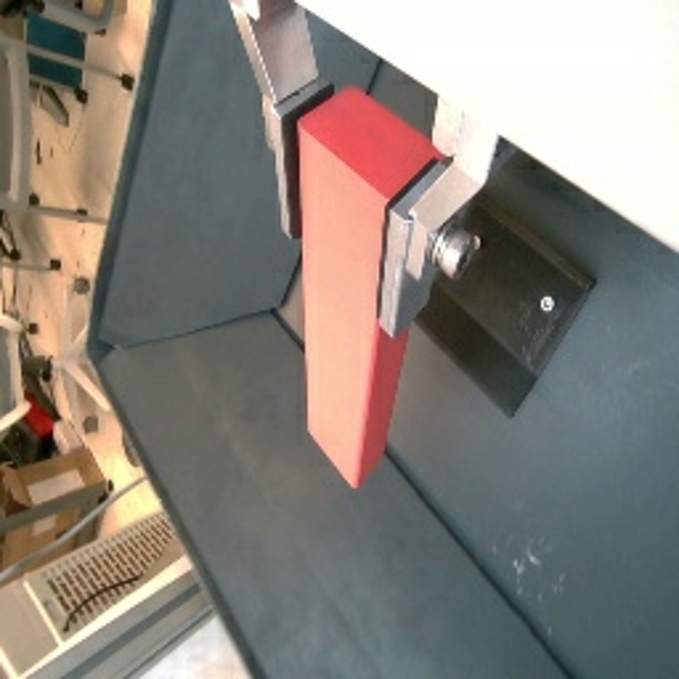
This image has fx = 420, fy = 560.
Point [19, 619] vs point [17, 545], which is nearer the lens? Use a full sentence. For point [19, 619] versus point [17, 545], closer to the camera is point [19, 619].
So how far away from us is point [35, 57] in this picture? Use a full sentence. The range from the camera to point [35, 57] is 217.1 cm.
please estimate depth for point [17, 186]
Use a full sentence. From the viewpoint of this photo, point [17, 186] is 170.1 cm away.
what's the real distance point [521, 340] to point [17, 186]
Use a full sentence. The real-world distance between point [521, 340] and point [17, 186] is approximately 204.2 cm.
From where the camera stands, is point [677, 473] or point [322, 574] closer? Use a full sentence. Looking at point [677, 473] and point [322, 574], what sits nearer the lens is point [677, 473].
From this vantage point, how far off is point [521, 340]? Use a full sentence. In camera coordinates, point [521, 340] has a depth of 37.4 cm.
